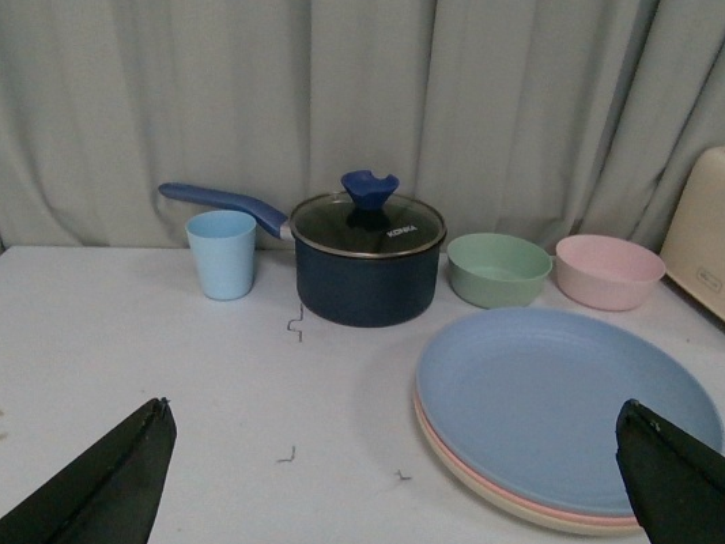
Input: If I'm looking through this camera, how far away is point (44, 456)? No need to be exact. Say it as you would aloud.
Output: Sixteen inches
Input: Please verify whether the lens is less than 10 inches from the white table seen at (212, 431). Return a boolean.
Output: False
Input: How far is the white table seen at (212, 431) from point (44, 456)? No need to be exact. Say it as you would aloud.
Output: Five inches
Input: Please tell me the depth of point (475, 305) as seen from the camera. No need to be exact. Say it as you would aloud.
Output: Twenty-four inches
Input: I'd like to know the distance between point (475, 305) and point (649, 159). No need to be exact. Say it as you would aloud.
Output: Eleven inches
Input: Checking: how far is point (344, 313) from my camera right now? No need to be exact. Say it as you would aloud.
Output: Twenty-two inches
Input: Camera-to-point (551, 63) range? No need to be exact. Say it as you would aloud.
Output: Twenty-three inches
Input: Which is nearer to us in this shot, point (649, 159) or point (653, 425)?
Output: Point (653, 425)
